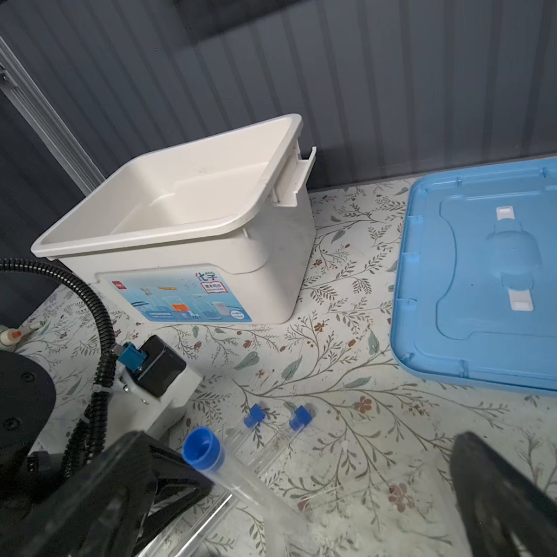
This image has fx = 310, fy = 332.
[INFO] true width of the blue lid @ (203, 455): 1.8 cm
[INFO] the blue lid @ (203, 455) z distance from camera: 14.9 cm
[INFO] nearer the camera, the blue sticker @ (184, 296) or the white bin @ (191, 235): the white bin
